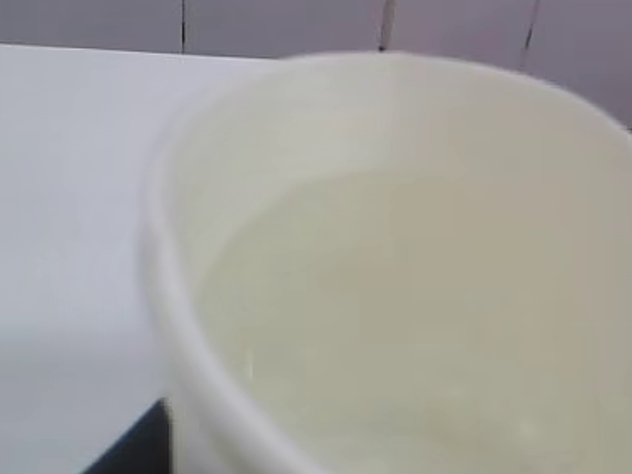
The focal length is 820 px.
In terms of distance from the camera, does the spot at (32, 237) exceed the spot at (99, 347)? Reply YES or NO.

YES

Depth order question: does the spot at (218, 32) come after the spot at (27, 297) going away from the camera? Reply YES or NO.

YES

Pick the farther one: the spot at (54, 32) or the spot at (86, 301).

the spot at (54, 32)

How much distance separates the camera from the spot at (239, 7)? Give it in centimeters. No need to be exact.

154 cm

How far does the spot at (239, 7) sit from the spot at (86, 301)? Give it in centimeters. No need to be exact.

130 cm

